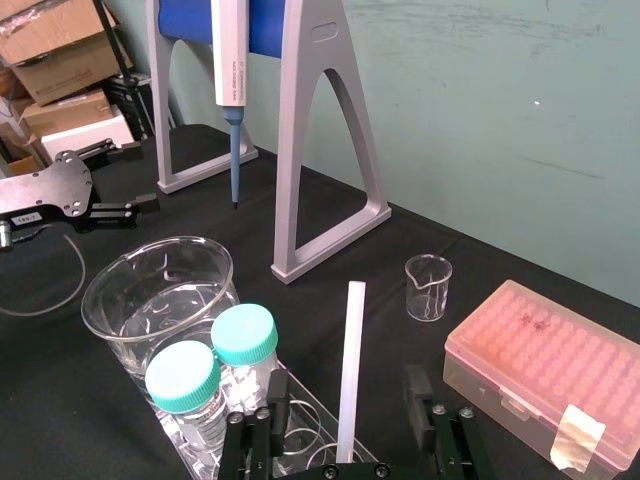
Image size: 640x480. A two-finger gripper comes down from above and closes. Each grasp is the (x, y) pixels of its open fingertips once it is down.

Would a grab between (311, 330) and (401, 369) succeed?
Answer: Yes

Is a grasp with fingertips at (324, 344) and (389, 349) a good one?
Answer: Yes

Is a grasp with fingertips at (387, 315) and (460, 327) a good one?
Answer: No

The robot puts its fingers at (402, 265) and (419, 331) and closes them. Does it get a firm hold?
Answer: Yes

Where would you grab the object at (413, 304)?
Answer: [[392, 289], [460, 297]]

